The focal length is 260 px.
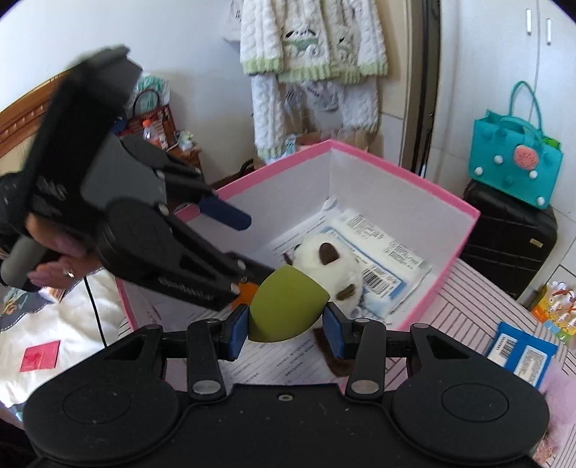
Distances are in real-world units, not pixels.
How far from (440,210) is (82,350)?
2.468 ft

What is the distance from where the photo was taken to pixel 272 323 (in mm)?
133

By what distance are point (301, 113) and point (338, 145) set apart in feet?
4.251

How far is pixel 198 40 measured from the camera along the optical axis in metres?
0.988

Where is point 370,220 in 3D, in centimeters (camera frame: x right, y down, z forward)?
(11.0, -3.7, 33.3)

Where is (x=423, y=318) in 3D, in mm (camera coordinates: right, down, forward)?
(151, 74, 258)

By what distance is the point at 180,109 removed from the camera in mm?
1175

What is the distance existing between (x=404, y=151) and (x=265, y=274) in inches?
46.21

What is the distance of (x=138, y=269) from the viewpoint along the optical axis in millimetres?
109

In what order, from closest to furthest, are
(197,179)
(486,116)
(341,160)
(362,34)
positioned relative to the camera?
(197,179)
(341,160)
(486,116)
(362,34)

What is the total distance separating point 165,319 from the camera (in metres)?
0.265

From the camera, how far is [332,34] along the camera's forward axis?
2.318 feet

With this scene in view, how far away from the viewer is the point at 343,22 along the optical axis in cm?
69.4

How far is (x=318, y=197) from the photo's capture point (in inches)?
14.44

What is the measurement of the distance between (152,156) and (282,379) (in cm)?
21.7

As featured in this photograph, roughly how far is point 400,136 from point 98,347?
1.341 meters

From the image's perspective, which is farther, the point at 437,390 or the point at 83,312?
the point at 83,312

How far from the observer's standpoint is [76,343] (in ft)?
1.614

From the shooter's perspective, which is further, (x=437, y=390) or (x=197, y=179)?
(x=197, y=179)

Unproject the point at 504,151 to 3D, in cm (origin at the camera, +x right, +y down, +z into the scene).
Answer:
(61.7, -27.8, 52.6)

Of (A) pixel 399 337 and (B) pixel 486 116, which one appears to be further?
(B) pixel 486 116

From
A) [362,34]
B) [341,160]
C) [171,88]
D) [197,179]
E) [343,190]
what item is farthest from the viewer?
[171,88]

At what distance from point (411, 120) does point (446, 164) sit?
11.51 inches
